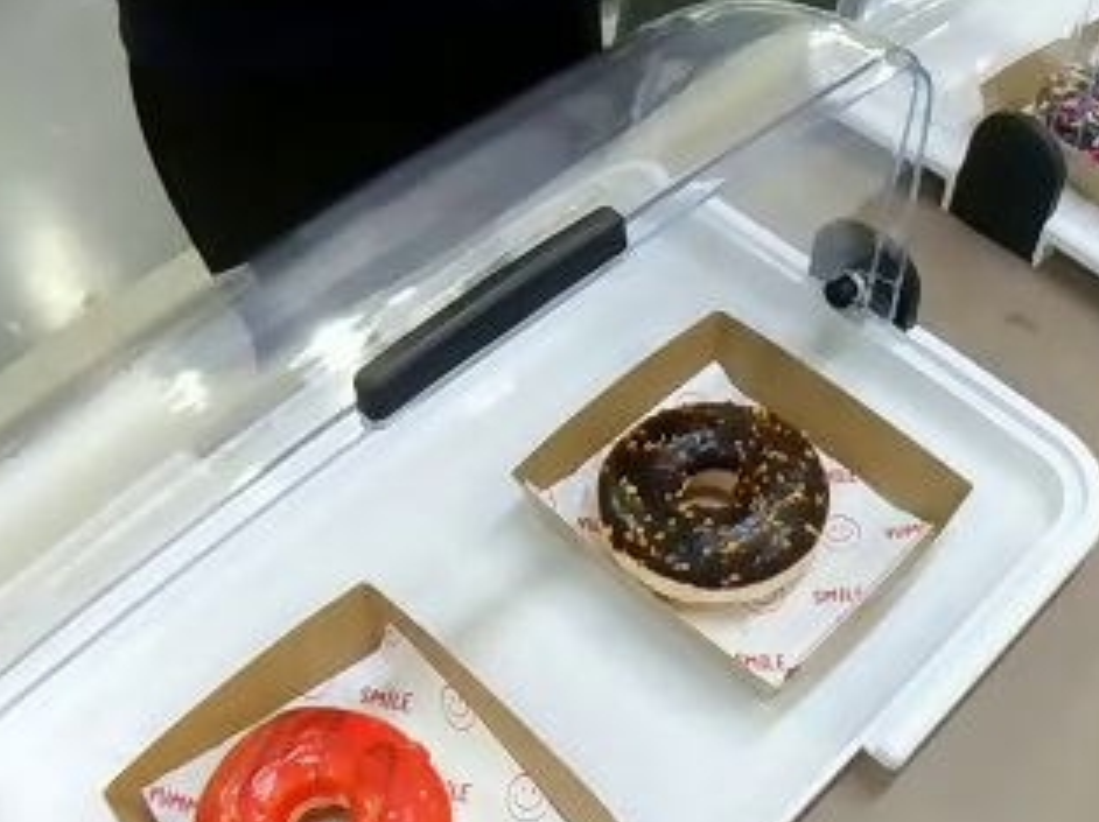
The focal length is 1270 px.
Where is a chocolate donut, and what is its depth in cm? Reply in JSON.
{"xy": [712, 487], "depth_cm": 50.5}
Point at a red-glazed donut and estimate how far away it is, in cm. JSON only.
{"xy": [309, 760], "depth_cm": 42.1}
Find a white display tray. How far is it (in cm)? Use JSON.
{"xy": [705, 760], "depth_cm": 47.0}
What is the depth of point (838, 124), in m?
0.484
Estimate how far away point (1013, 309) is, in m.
0.620
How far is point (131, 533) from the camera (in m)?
0.313
